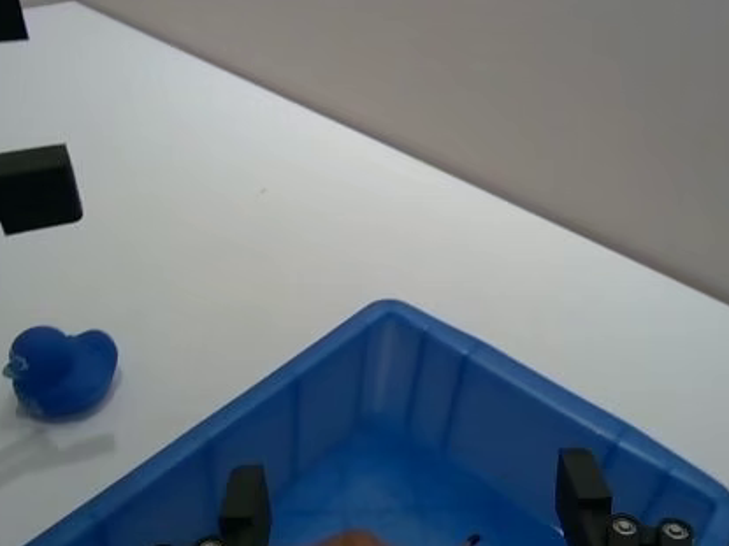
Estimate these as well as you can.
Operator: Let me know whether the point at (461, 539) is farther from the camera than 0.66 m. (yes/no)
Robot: no
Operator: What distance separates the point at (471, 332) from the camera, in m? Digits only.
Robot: 0.429
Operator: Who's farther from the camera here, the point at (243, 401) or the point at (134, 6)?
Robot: point at (134, 6)
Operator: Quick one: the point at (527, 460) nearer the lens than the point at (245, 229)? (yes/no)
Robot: yes
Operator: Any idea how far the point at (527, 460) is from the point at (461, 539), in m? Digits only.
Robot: 0.047
